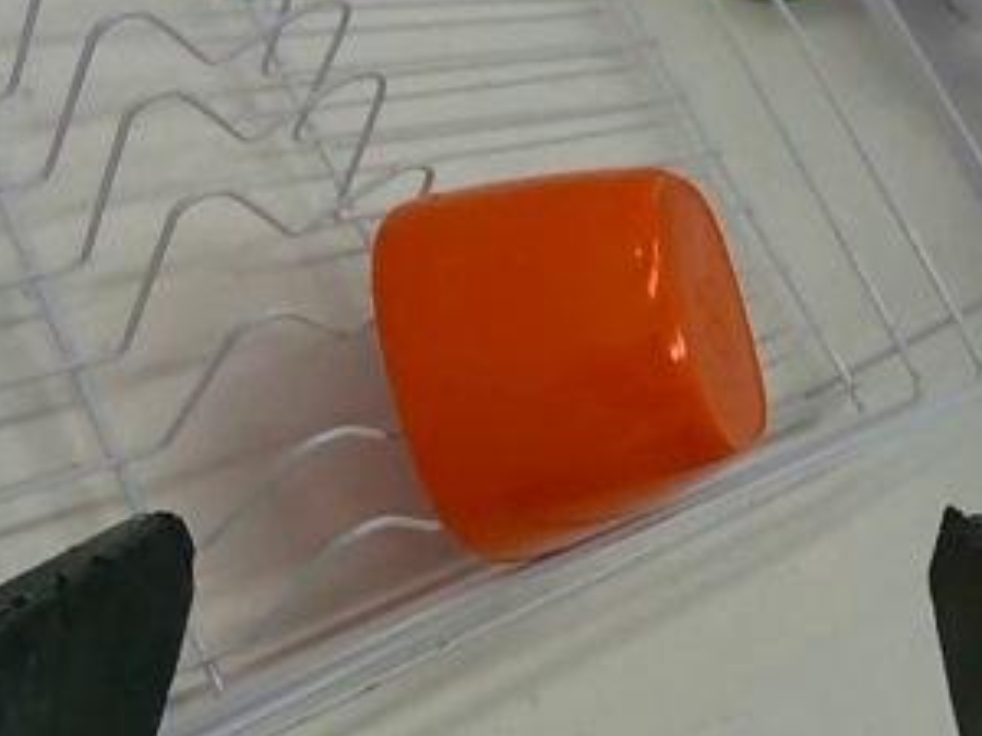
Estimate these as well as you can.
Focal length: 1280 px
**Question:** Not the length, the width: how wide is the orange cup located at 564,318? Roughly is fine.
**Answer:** In reality, the orange cup located at 564,318 is 4 inches wide.

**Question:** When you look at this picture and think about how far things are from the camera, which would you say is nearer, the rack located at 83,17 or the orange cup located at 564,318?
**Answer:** Of the rack located at 83,17 and the orange cup located at 564,318, the one in front from the camera's view is the orange cup.

